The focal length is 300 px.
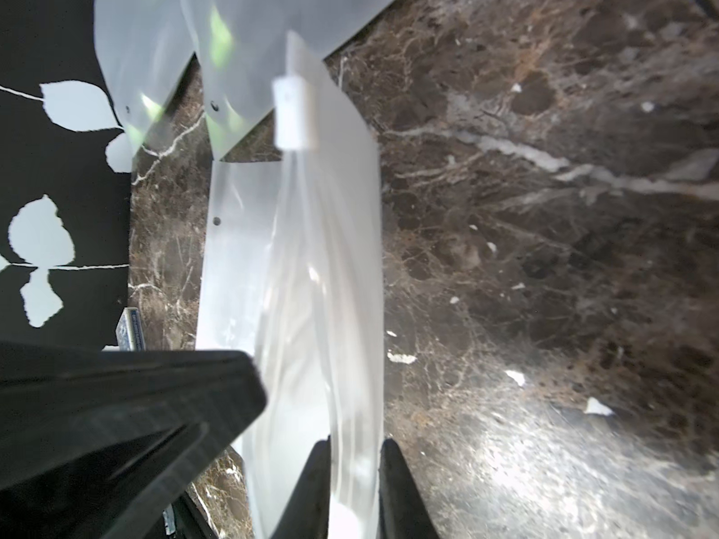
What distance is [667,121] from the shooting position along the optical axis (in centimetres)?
10.5

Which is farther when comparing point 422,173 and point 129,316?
point 129,316

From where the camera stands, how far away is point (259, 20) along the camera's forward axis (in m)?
0.187

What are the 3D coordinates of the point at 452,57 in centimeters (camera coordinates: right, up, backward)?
(4.6, 9.7, -15.2)

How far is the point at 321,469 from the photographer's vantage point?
7.6 cm

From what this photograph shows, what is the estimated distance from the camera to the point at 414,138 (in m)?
0.166

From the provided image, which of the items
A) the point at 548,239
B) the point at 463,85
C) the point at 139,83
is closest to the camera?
the point at 548,239

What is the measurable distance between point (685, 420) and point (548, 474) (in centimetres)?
5.1

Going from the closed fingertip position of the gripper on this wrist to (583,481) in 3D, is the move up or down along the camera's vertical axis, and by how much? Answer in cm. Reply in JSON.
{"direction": "down", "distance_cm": 2.4}

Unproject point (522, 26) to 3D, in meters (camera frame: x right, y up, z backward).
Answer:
(0.069, 0.097, -0.133)

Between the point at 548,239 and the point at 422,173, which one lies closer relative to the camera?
the point at 548,239

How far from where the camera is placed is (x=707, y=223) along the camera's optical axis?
0.100m

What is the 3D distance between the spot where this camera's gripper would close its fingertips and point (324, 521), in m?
0.027

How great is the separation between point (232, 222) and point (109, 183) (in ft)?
1.313

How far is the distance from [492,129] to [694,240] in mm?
80

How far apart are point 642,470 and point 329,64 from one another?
249mm

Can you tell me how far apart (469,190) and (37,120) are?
64.0 centimetres

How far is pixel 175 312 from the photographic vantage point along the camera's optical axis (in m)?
0.379

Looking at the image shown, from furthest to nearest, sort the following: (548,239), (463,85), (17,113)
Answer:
(17,113) > (463,85) > (548,239)

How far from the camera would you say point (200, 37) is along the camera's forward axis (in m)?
0.230

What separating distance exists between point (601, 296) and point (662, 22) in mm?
89

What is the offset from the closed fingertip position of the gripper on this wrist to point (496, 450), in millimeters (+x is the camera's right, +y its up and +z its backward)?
(65, -24, -45)

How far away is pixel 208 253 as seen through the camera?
32.1 cm

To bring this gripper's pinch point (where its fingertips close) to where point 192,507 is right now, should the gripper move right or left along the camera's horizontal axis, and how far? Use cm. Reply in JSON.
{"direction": "left", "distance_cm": 19.5}

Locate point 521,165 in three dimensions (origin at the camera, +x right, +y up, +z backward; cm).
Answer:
(7.0, 4.2, -13.3)

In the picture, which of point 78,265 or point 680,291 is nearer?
point 680,291

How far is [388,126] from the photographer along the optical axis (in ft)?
0.578
